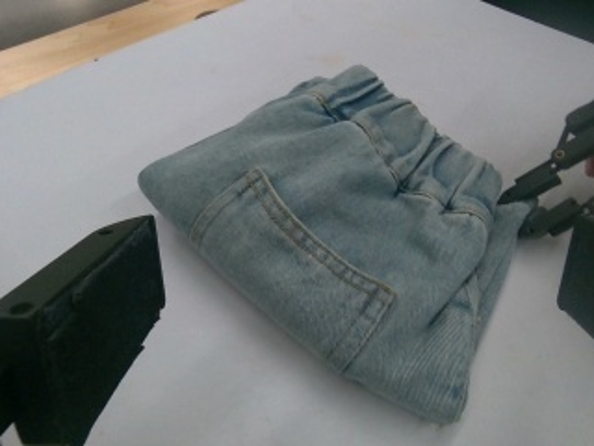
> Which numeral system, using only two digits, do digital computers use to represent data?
The binary system
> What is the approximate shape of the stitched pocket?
Roughly rectangular
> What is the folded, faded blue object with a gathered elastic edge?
A pair of jeans
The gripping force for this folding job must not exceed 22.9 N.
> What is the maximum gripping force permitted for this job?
The maximum permitted gripping force is 22.9 N.
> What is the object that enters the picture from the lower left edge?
It is a dark gripper finger.
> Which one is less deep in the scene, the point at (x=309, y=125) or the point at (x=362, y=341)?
Looks like the point at (x=362, y=341).
